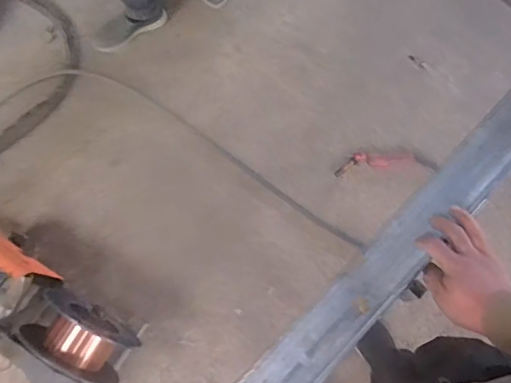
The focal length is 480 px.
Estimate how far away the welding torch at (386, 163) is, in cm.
154.8
